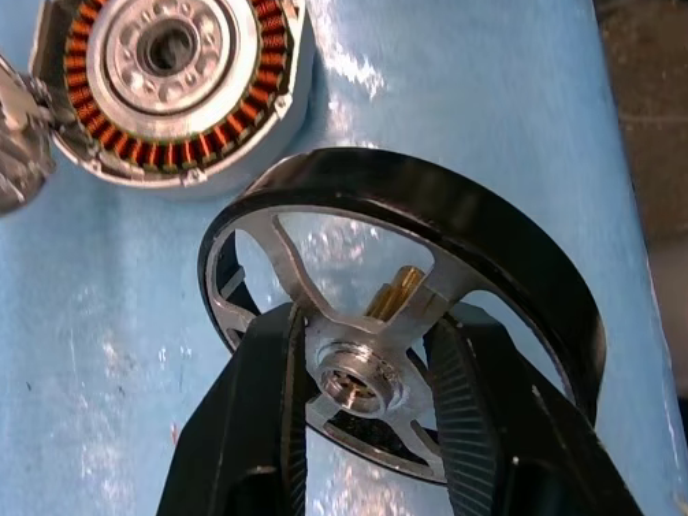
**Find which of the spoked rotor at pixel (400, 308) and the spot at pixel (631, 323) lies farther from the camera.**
The spot at pixel (631, 323) is deeper.

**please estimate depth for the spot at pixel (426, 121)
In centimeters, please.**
That's 19.4 centimeters.

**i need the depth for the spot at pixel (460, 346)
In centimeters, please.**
Roughly 8.0 centimeters.

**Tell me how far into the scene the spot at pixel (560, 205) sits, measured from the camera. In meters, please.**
The camera is 0.189 meters from the spot at pixel (560, 205).

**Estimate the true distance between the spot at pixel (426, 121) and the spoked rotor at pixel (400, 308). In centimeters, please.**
Approximately 11.4 centimeters.

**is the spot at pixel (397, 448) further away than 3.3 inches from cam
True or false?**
True.

